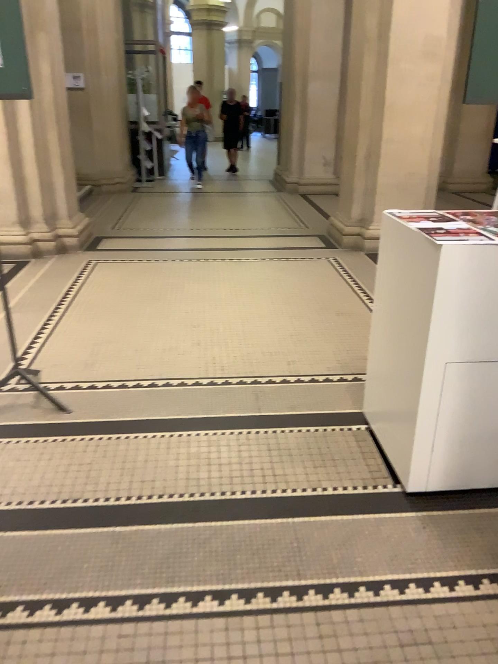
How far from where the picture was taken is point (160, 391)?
9.50ft

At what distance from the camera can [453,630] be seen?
1.59m

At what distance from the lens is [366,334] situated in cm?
364

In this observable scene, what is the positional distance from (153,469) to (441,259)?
1390mm

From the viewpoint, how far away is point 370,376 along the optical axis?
240 centimetres

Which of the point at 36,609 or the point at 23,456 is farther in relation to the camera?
the point at 23,456

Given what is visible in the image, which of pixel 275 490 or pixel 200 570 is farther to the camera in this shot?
pixel 275 490

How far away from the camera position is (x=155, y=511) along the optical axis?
6.70ft

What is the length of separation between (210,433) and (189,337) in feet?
3.67

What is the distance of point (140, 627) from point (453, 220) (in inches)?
69.3

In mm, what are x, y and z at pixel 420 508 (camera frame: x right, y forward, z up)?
(645, 2061, -688)

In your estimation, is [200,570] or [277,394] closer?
[200,570]

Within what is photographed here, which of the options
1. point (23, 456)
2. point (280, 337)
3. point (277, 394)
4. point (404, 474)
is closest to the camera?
point (404, 474)

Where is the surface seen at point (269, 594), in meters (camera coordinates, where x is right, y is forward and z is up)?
(0.07, 1.69, -0.83)

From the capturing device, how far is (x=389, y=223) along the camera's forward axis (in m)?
2.10

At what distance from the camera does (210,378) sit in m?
3.03

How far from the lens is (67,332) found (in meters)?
3.59

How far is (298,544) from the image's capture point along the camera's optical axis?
1886 millimetres

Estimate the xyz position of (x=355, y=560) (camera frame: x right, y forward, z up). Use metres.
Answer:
(0.35, 1.82, -0.78)

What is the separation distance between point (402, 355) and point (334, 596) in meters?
0.87

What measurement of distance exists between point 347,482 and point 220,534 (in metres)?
0.57

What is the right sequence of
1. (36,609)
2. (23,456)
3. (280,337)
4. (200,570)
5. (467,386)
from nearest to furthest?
(36,609), (200,570), (467,386), (23,456), (280,337)

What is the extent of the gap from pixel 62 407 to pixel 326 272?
285 centimetres
